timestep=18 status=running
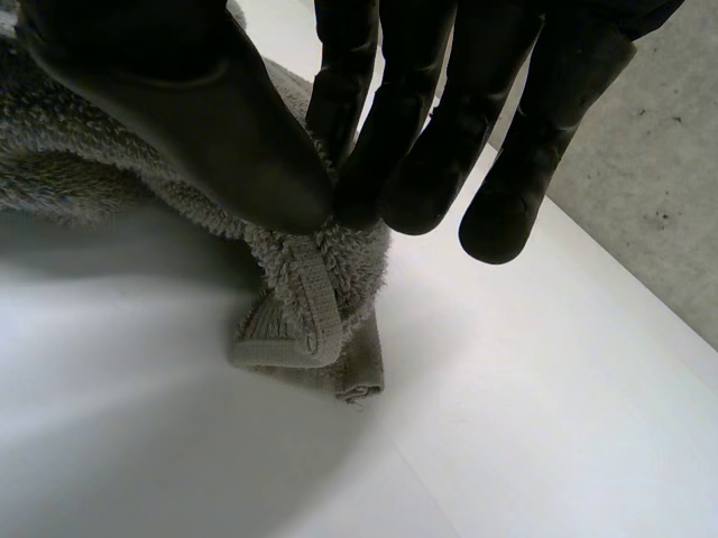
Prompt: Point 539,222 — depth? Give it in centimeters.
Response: 53.0 cm.

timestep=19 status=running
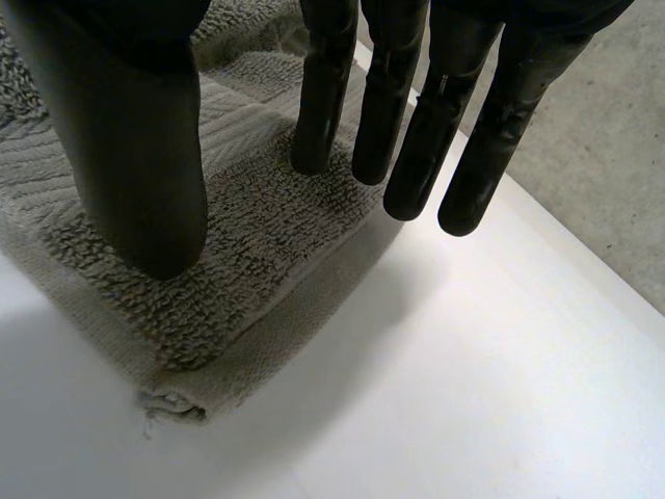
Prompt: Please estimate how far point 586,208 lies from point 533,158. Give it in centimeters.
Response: 9.1 cm.

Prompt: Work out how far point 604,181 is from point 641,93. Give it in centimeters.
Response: 10.3 cm.

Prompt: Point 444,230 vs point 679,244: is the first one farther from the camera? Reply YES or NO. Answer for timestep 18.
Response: NO.

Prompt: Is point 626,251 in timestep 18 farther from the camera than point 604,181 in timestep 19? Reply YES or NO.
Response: YES.

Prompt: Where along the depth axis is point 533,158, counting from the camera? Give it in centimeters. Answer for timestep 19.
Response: 53.7 cm.

